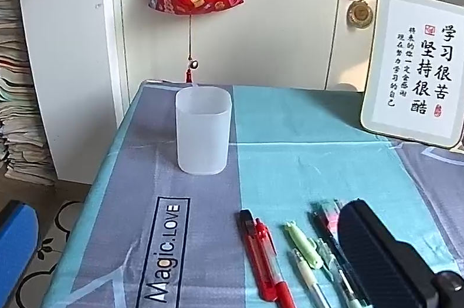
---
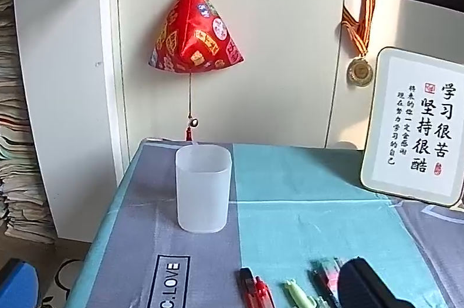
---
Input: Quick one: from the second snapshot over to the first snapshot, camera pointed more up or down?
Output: Down
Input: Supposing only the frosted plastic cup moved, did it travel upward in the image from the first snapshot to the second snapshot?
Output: No
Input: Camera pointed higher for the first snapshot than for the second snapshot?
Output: No
